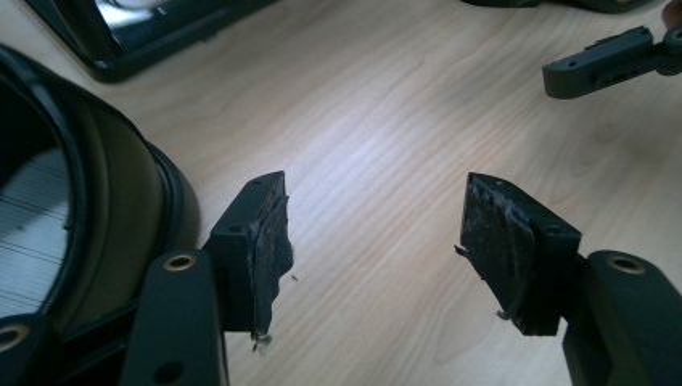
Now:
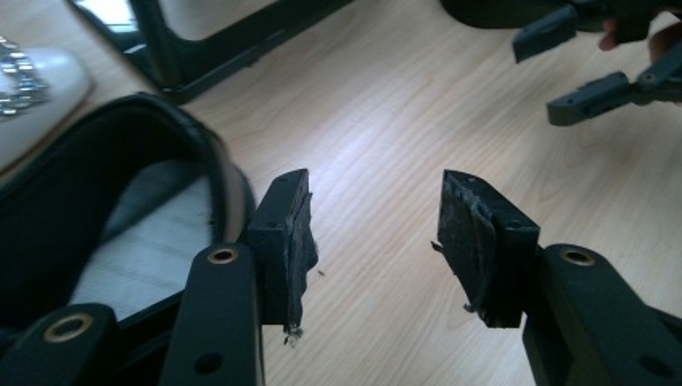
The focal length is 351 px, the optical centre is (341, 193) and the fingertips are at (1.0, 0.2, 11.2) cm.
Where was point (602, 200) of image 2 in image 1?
[625, 203]
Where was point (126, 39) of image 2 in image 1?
[47, 1]
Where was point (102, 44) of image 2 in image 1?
[21, 7]
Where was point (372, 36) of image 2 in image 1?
[354, 11]
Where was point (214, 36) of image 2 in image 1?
[161, 2]
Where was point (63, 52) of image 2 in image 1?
out of view
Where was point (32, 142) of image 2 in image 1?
out of view
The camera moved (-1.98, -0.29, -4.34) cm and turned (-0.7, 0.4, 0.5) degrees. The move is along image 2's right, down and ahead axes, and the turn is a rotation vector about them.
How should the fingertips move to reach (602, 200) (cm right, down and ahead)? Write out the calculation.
In image 1: (625, 203)
Lens distortion: small
With the camera's turn undone = (625, 203) rotated by (0.7, -0.4, -0.5) degrees = (621, 196)
Shift in x = 621 - 602 = 19 px
Pixels from centre = 621 - 341 = 280 px
Depth = (focal length * move right - pixels from centre * move ahead) / shift = (351 * (-1.98) - 280 * (-4.34)) / 19 = (-694.98 - (-1215.2)) / 19 = 520.22 / 19 = 27.4 cm
Right of the camera ≈ 20.6 cm
Down from the camera ≈ 0.6 cm
From the fingertips = (right, down, depth) - fingertips = (20.6, 0.6, 27.4) - (1.0, 0.2, 11.2) = (19.6, 0.4, 16.2) cm
Between the fingers? no
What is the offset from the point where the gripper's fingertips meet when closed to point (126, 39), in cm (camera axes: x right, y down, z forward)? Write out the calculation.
In image 1: (47, 1)
Lens distortion: small
With the camera's turn undone = (47, 1) rotated by (0.7, -0.4, -0.5) degrees = (39, -3)
Shift in x = 39 - 126 = -87 px
Pixels from centre = 39 - 341 = -302 px
Depth = (focal length * move right - pixels from centre * move ahead) / shift = (351 * (-1.98) - (-302) * (-4.34)) / (-87) = (-694.98 - 1310.68) / (-87) = -2005.66 / (-87) = 23.1 cm
Right of the camera ≈ -14.4 cm
Down from the camera ≈ -10.2 cm
From the fingertips = (right, down, depth) - fingertips = (-14.4, -10.2, 23.1) - (1.0, 0.2, 11.2) = (-15.4, -10.4, 11.9) cm
Between the fingers? no
